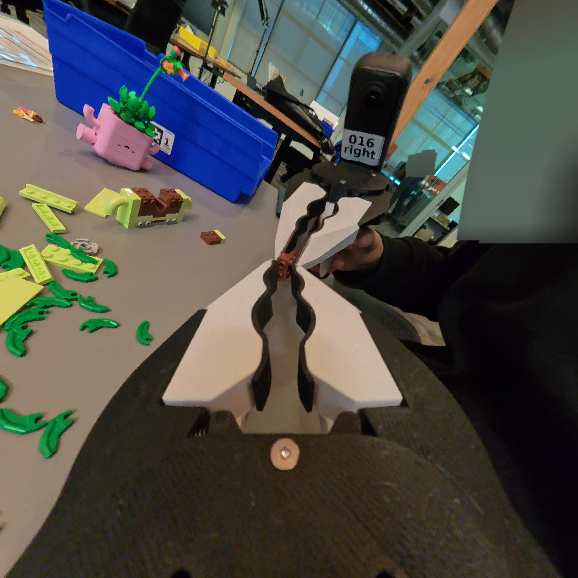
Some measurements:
What is the depth value of the spot at <546, 332>? Answer: About 16.9 cm.
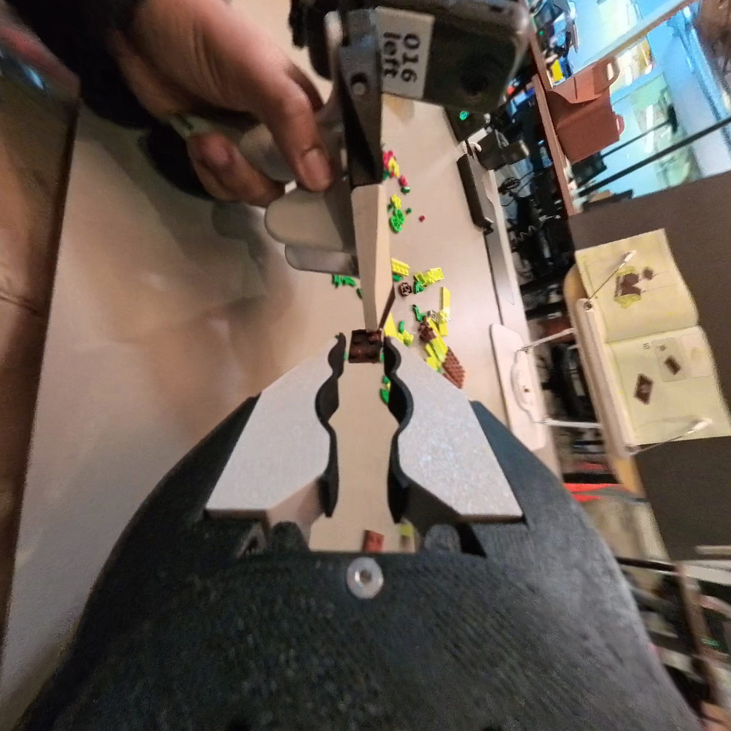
What is the depth value of the spot at <83, 563>? Answer: About 12.3 cm.
